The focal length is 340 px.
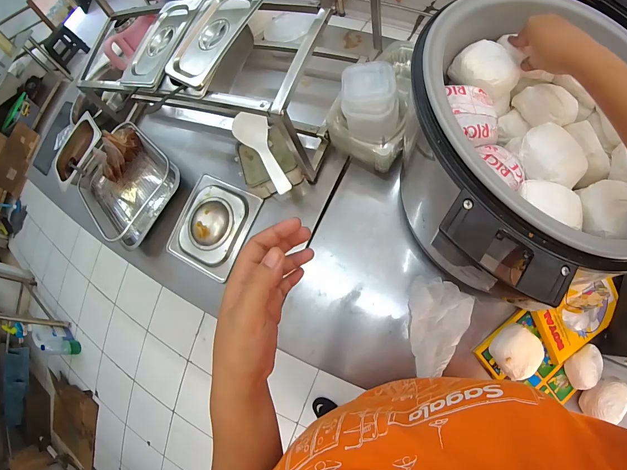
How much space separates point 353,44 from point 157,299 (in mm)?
1487

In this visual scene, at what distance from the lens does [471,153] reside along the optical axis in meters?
0.255

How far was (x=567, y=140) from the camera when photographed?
11.08 inches

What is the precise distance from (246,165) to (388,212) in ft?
0.883

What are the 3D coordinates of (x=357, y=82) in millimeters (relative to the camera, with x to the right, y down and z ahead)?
(55, -226, 471)

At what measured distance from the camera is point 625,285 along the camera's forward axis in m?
0.424

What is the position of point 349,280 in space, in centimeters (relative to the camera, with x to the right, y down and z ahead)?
(6.0, 7.5, 56.4)

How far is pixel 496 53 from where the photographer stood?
0.333 m

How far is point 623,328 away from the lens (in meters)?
0.403

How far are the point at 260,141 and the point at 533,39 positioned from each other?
450 millimetres

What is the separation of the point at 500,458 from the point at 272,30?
2.813ft

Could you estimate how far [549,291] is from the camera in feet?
0.719

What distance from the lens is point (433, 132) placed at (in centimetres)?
26.9

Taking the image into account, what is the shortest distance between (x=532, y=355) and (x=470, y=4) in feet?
1.630

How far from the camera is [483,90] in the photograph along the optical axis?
0.336 metres

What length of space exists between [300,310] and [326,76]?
0.480m

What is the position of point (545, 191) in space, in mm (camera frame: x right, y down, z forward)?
(230, -48, 285)

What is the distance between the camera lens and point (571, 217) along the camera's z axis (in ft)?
0.867
